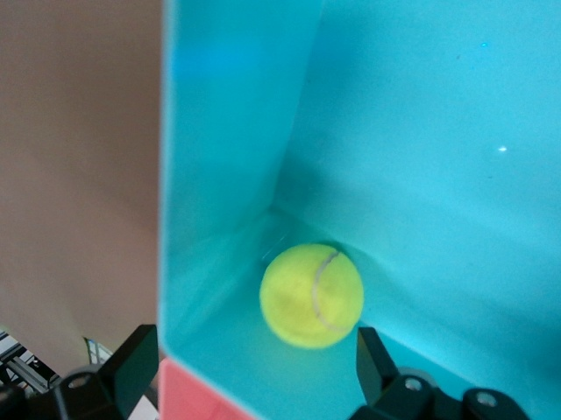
### Express the location of the yellow-green tennis ball relative to the camera as a 3D vector in cm, with the axes being x right, y up, z backward.
[1.7, -4.7, -19.7]

